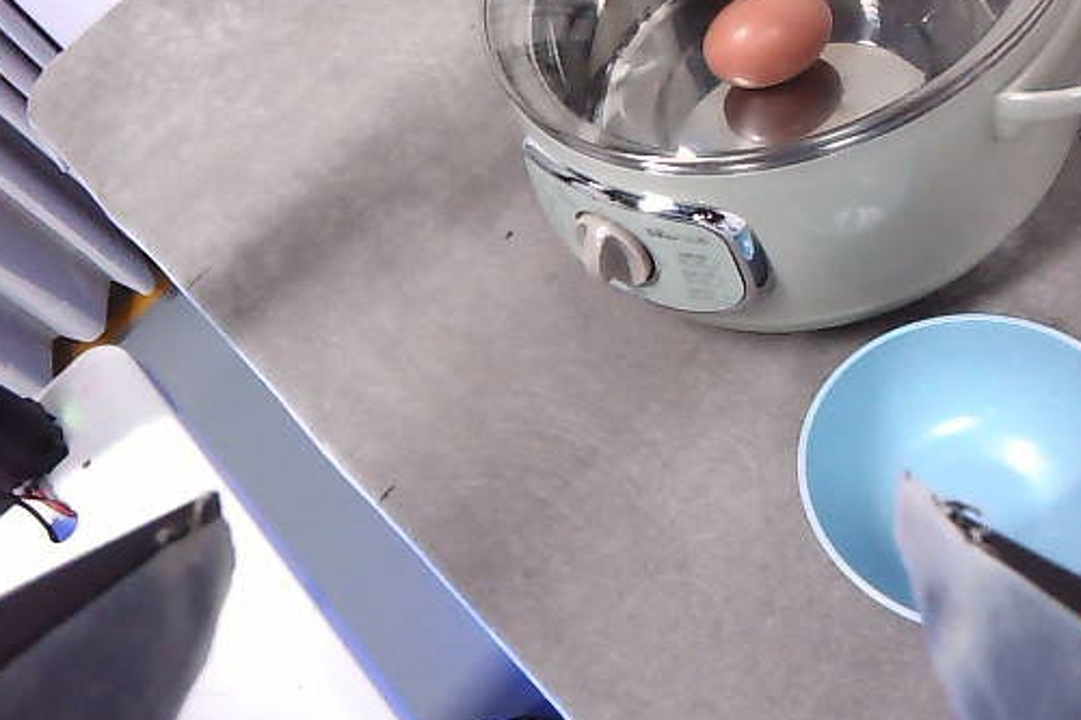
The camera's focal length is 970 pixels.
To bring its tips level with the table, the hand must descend 279 mm.
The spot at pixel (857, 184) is 114 mm above the table.
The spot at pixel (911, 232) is 78 mm above the table.
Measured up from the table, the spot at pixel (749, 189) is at 125 mm.
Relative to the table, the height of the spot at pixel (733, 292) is 76 mm.
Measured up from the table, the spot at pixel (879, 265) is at 66 mm.
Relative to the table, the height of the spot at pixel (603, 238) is 103 mm.
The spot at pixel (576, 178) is 120 mm above the table.
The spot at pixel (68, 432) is 0 mm above the table.
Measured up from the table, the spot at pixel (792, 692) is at 0 mm.
